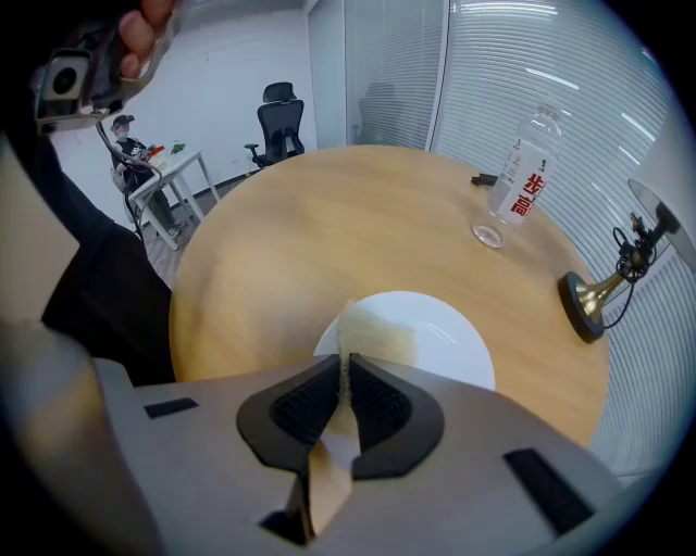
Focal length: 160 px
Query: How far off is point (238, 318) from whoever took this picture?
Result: 6.0 in
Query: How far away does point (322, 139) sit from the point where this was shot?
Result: 85.0 in
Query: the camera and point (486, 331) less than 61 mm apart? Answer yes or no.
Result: No
